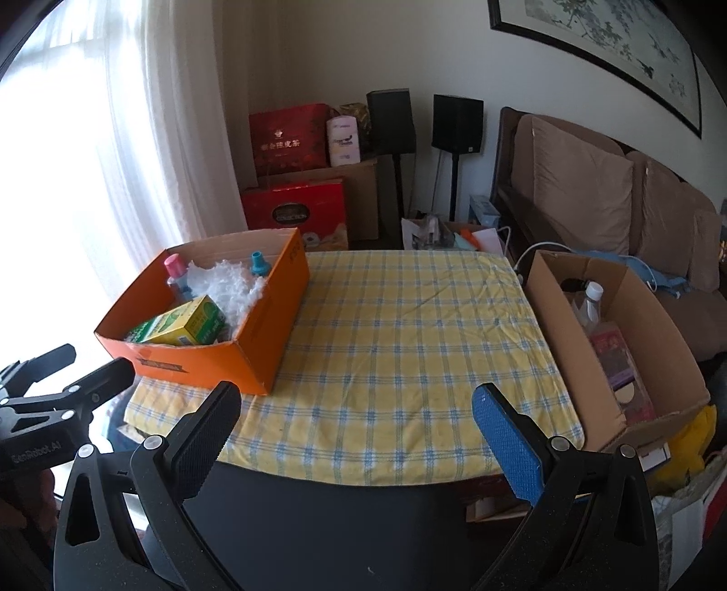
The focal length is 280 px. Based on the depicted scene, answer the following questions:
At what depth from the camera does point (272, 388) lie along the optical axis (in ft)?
1.03

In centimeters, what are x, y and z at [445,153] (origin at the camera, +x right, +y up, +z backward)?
(37.7, 62.5, -101.6)

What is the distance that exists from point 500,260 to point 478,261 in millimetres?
50

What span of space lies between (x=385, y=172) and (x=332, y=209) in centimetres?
40.0

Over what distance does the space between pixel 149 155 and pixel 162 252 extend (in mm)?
201

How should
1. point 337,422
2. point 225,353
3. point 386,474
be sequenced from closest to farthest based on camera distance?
point 386,474 → point 225,353 → point 337,422

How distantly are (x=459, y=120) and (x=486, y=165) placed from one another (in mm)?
340

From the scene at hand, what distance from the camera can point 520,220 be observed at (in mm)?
718

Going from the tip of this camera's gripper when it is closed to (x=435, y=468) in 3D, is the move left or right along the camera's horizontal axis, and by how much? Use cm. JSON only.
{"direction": "right", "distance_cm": 7.4}

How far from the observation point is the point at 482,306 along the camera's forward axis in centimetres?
39.5

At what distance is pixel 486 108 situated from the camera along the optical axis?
2.829 feet

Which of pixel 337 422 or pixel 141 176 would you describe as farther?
pixel 141 176

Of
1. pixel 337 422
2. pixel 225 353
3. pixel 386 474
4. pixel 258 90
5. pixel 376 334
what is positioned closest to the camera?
pixel 386 474

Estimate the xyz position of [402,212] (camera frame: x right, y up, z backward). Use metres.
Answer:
(0.186, 0.356, -1.070)

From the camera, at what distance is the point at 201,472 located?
6.4 centimetres

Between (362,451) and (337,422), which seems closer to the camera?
(362,451)

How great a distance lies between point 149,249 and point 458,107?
1012 mm

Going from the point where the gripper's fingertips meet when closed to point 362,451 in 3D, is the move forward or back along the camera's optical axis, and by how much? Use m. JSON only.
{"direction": "forward", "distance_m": 0.118}

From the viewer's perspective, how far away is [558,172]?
0.73 metres

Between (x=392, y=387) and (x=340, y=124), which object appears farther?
(x=340, y=124)

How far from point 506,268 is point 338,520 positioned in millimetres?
478

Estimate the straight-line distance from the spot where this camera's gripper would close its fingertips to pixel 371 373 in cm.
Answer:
20.1

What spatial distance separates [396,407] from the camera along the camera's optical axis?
0.934 feet

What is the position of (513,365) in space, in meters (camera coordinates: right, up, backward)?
(0.198, -0.080, -0.307)

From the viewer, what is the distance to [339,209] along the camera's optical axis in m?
0.78

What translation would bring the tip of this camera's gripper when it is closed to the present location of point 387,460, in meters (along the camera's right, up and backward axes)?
(0.029, -0.115, -0.108)

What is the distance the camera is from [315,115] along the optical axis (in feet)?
2.25
